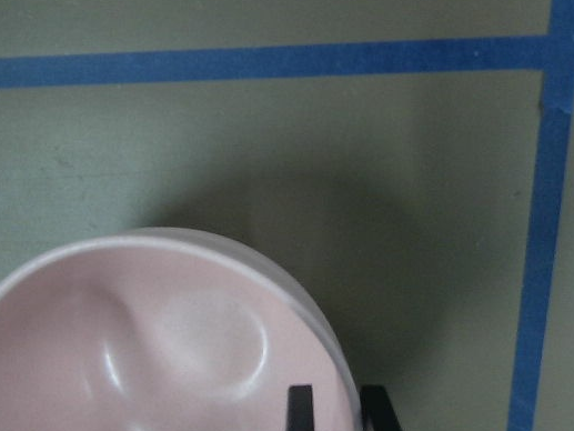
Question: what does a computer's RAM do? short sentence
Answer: RAM temporarily holds the data and programs the computer is actively using.

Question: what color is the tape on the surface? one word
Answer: Blue

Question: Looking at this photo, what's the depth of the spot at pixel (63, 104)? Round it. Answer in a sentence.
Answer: Seen from the camera, the spot at pixel (63, 104) lies at a depth of 18 cm.

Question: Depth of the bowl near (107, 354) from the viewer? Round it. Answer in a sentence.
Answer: The camera depth at the bowl near (107, 354) is 18 cm.

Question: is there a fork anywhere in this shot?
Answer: No, there's no fork in view.

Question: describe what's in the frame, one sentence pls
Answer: A pale pink bowl, partly cut off at the lower left, is on a grayish surface marked with strips of tape, with dark gripper tips showing at the bottom edge.

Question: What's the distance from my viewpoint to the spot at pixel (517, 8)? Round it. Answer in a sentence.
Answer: The image puts the spot at pixel (517, 8) at a depth of 16 cm.

